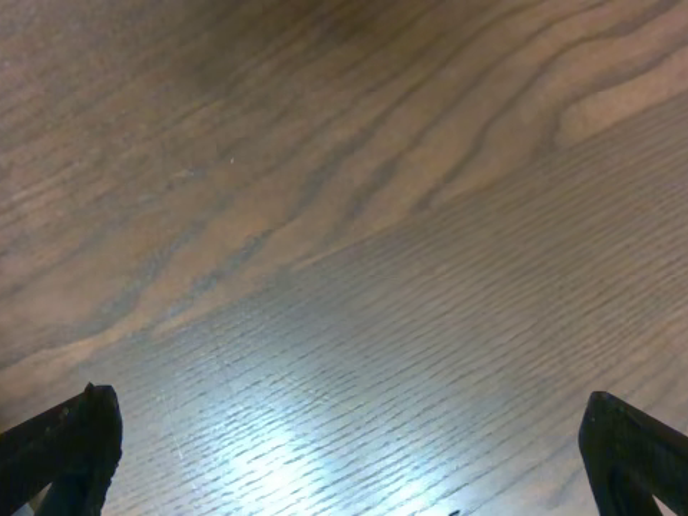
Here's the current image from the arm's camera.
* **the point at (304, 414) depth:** 23.9 centimeters
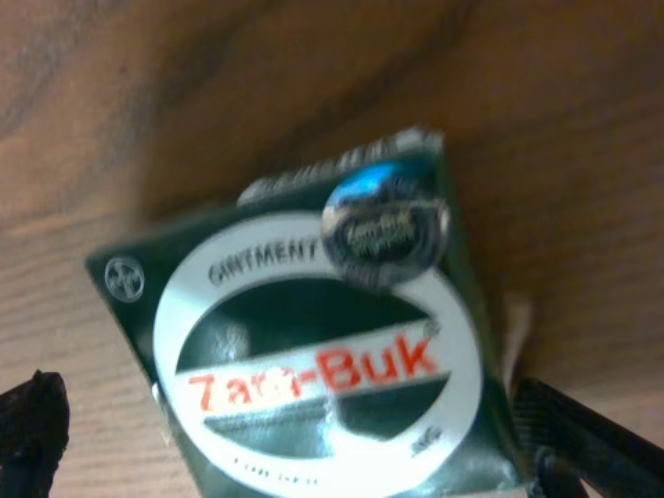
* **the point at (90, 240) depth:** 10.0 centimeters
